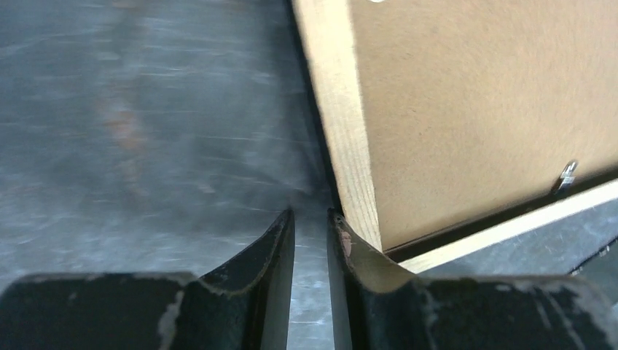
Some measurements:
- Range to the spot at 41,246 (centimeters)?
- Around 12.4 centimeters
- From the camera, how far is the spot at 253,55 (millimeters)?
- Around 107 millimeters
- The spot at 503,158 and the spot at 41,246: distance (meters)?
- Around 0.213 meters
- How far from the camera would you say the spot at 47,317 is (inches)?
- Around 1.2 inches
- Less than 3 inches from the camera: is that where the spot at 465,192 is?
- No
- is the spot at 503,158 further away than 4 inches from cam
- Yes
